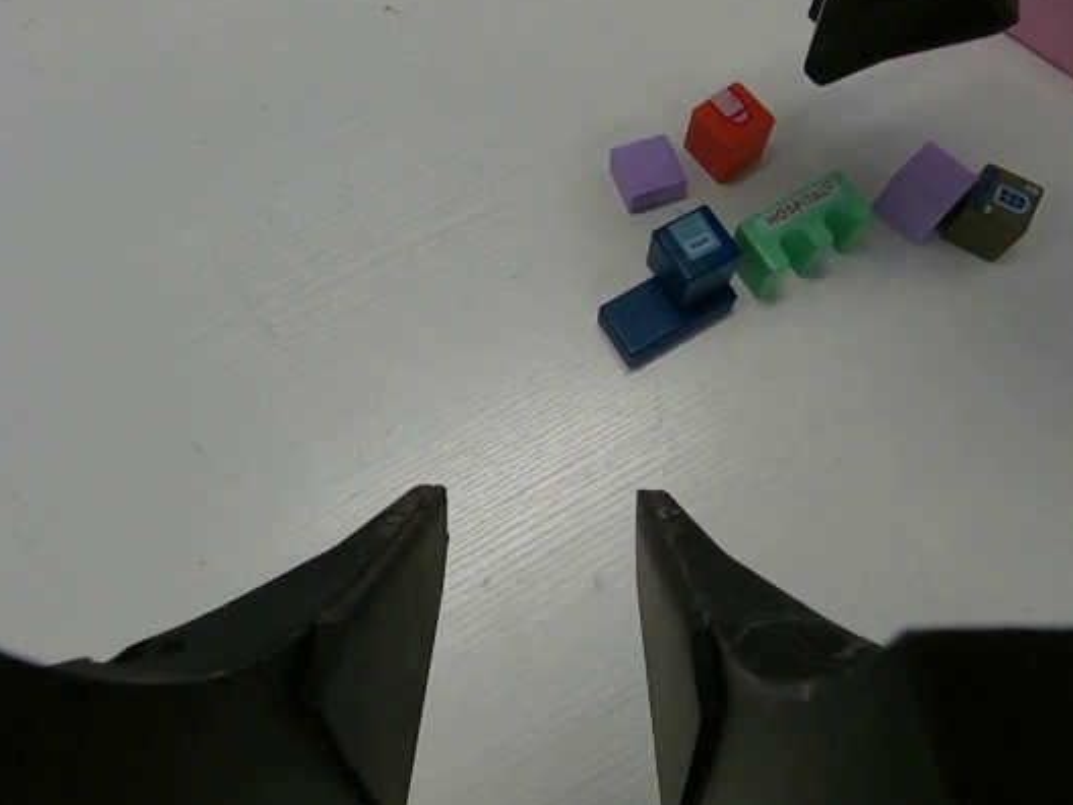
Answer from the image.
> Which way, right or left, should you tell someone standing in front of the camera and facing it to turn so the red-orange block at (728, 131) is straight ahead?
left
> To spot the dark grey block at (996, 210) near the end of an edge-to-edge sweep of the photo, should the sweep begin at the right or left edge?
left
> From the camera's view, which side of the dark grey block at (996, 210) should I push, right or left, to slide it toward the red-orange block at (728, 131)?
right
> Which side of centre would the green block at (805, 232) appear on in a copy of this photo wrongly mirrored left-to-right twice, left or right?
right
